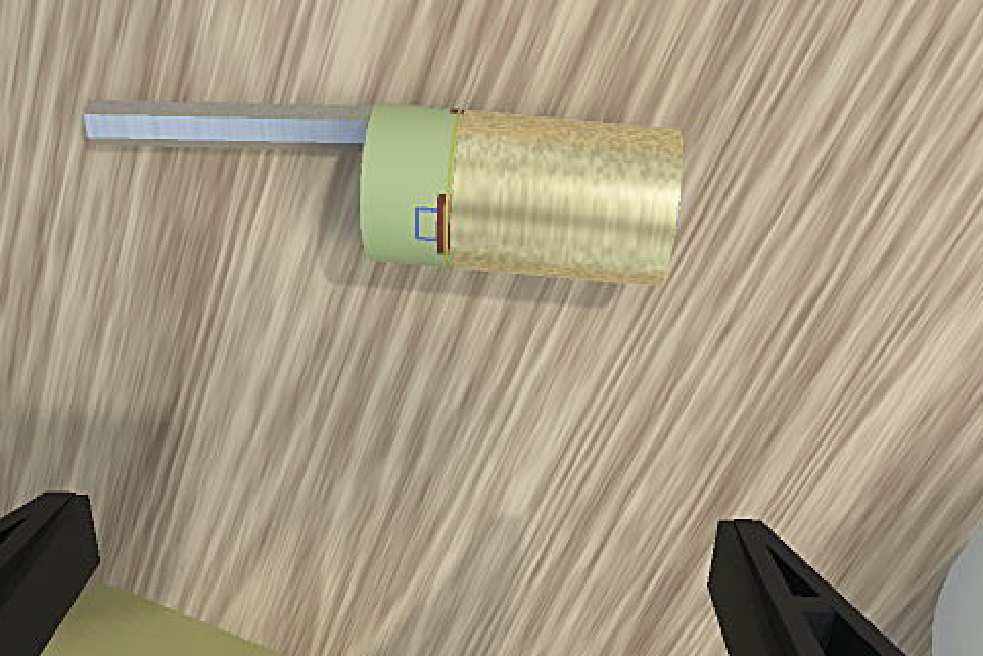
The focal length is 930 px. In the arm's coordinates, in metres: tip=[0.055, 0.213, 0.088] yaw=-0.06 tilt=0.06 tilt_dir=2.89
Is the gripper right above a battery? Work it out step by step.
Battery: at (520, 193)
Going straight down, the gripper lands at: (462, 339)
Gap right in the image ≈ 0.011 m
Gap up in the image ≈ 0.036 m
Image right, in the arm's axes = (cos(yaw), sin(yaw)) = (cos(-0.06), sin(-0.06)) = (0.998, -0.060)
Image up, in the arm's axes = (-sin(yaw), cos(yaw)) = (0.060, 0.998)
Move = gap right × image right + gap up × image up = 0.011 × (0.998, -0.060) + 0.036 × (0.060, 0.998) = (0.013, 0.035) m
Target = tip + move = (0.055, 0.213) + (0.013, 0.035) = (0.068, 0.248) m
Distance to move = √(0.013² + 0.035²) = 0.037 m
Lined up (within 0.02 m)? 0.037 ≥ 0.02, so no
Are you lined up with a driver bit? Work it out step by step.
Driver bit: at (227, 125)
Going straight down, the gripper lands at: (462, 339)
Gap right in the image ≈ -0.040 m
Gap up in the image ≈ 0.040 m
Image right, in the arm's axes = (cos(yaw), sin(yaw)) = (cos(-0.06), sin(-0.06)) = (0.998, -0.060)
Image up, in the arm's axes = (-sin(yaw), cos(yaw)) = (0.060, 0.998)
Move = gap right × image right + gap up × image up = -0.040 × (0.998, -0.060) + 0.040 × (0.060, 0.998) = (-0.038, 0.042) m
Target = tip + move = (0.055, 0.213) + (-0.038, 0.042) = (0.017, 0.255) m
Distance to move = √((-0.038)² + 0.042²) = 0.057 m
Lined up (within 0.02 m)? 0.057 ≥ 0.02, so no
